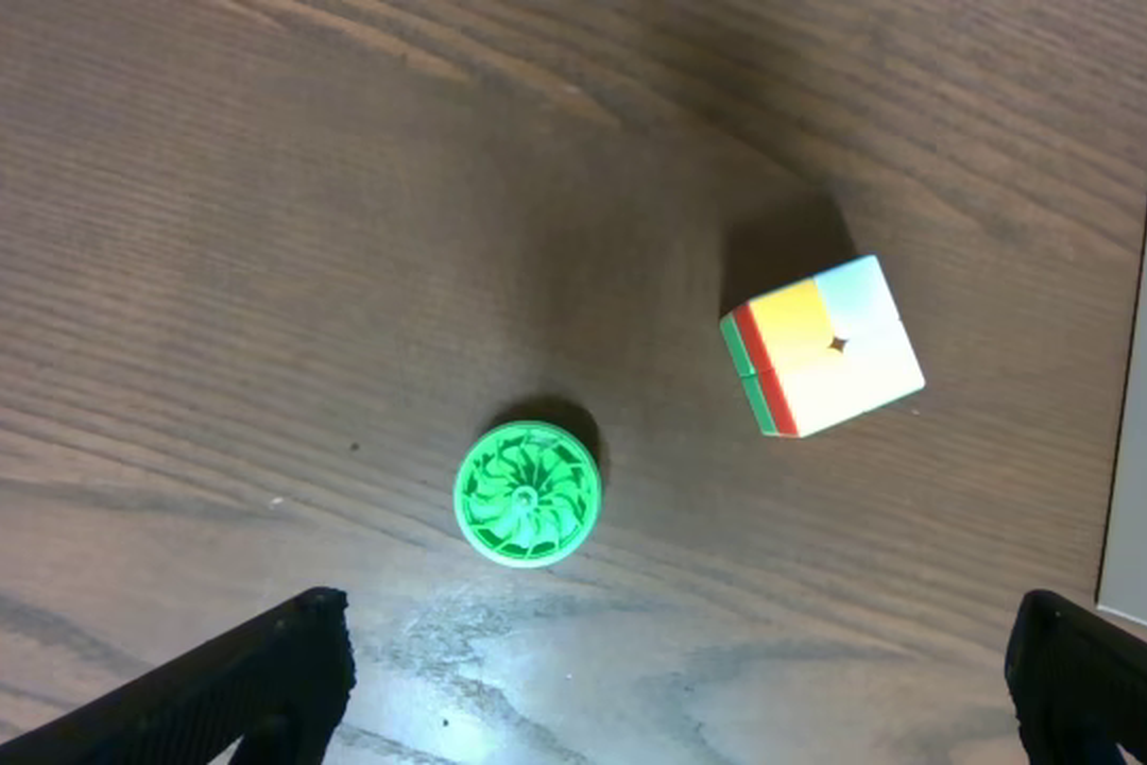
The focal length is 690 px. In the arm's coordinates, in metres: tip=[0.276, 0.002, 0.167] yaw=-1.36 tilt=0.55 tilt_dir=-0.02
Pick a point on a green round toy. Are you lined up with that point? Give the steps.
Green round toy: at (525, 489)
Going straight down, the gripper lands at: (602, 504)
Error right in the image ≈ -0.028 m
Error up in the image ≈ 0.008 m
Image right, in the arm's axes = (cos(yaw), sin(yaw)) = (cos(-1.36), sin(-1.36)) = (0.209, -0.978)
Image up, in the arm's axes = (-sin(yaw), cos(yaw)) = (0.978, 0.209)
Move = error right * image right + error up * image up = -0.028 * (0.209, -0.978) + 0.008 * (0.978, 0.209) = (0.002, 0.029) m
New position = tip + move = (0.276, 0.002) + (0.002, 0.029) = (0.278, 0.031) m
Length of the move = sqrt(0.002^2 + 0.029^2) = 0.029 m
Lined up (within 0.02 m)? 0.029 >= 0.02, so no
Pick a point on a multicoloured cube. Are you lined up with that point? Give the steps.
Multicoloured cube: at (818, 343)
Going straight down, the gripper lands at: (602, 504)
Error right in the image ≈ 0.069 m
Error up in the image ≈ 0.059 m
Image right, in the arm's axes = (cos(yaw), sin(yaw)) = (cos(-1.36), sin(-1.36)) = (0.209, -0.978)
Image up, in the arm's axes = (-sin(yaw), cos(yaw)) = (0.978, 0.209)
Move = error right * image right + error up * image up = 0.069 * (0.209, -0.978) + 0.059 * (0.978, 0.209) = (0.072, -0.055) m
New position = tip + move = (0.276, 0.002) + (0.072, -0.055) = (0.348, -0.053) m
Length of the move = sqrt(0.072^2 + (-0.055)^2) = 0.091 m
Lined up (within 0.02 m)? 0.091 >= 0.02, so no
